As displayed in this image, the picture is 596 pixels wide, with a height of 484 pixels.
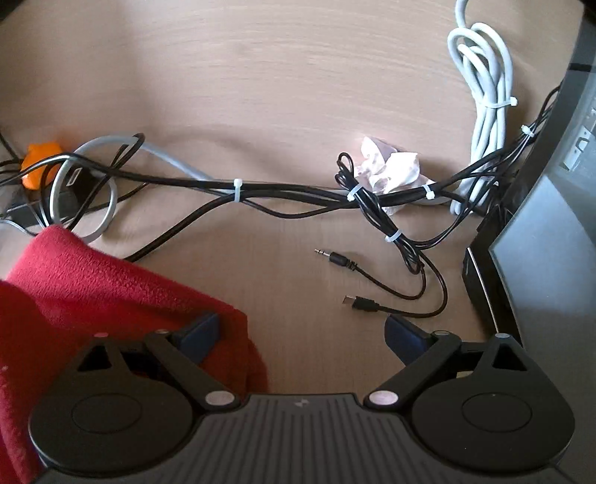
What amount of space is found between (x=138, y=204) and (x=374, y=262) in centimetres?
21.7

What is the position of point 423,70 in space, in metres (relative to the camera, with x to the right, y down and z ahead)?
(0.093, -0.138, 0.167)

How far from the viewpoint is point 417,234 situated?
0.762ft

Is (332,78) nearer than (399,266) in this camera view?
Yes

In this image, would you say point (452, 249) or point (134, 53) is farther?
point (452, 249)

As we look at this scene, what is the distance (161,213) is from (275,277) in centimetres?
11.8

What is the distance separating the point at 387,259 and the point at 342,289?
48 millimetres

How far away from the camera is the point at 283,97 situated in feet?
0.642

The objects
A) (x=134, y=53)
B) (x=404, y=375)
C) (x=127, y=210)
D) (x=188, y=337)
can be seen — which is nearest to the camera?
(x=404, y=375)

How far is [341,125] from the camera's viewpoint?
0.691 feet

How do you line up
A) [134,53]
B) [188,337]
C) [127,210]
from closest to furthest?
[188,337]
[134,53]
[127,210]

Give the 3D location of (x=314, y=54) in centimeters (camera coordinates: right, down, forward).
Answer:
(1.0, -14.3, 16.8)

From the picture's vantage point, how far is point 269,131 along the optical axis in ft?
0.717

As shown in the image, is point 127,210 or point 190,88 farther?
point 127,210

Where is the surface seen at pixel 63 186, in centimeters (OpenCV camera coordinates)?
(-23.1, -6.4, 19.6)

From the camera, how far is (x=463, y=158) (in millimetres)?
216

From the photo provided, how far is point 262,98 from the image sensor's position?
0.646ft

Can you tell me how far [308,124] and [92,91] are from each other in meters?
0.208

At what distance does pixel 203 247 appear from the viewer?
211mm

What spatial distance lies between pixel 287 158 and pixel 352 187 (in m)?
0.064

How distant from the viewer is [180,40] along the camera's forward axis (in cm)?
15.5

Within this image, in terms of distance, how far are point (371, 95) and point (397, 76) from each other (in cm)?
2.7

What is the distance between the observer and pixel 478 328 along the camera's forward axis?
0.189 m
